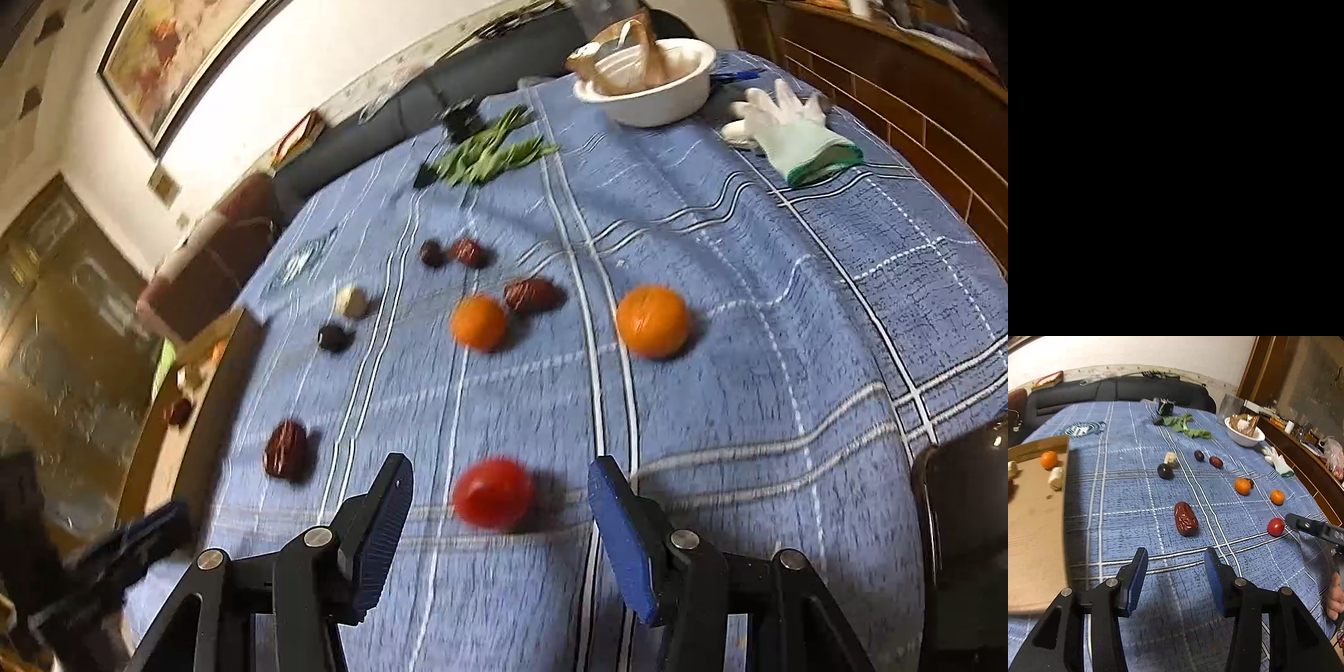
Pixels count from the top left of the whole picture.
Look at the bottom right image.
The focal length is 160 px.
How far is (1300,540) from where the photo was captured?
22.1 cm

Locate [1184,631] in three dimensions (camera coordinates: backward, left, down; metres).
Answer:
(-0.112, -0.007, 0.118)

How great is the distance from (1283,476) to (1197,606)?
446 mm

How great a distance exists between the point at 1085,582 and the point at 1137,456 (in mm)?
240

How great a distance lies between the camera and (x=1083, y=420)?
15.46 inches

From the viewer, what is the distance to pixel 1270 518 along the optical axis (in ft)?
0.832

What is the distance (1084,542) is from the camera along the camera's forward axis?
155 mm

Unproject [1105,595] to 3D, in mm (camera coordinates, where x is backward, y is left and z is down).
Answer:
(-64, 35, 45)

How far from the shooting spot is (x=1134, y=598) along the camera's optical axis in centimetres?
7.2

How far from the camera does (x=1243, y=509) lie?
0.253m

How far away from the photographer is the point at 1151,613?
120 mm

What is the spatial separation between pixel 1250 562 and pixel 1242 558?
0.53 inches

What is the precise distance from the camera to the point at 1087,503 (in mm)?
192

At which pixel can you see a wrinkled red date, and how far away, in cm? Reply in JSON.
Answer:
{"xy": [1185, 518], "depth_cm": 18.6}

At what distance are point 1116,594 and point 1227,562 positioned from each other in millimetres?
145

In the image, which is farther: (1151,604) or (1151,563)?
(1151,563)

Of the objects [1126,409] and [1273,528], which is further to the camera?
[1126,409]

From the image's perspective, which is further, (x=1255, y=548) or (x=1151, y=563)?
(x=1255, y=548)
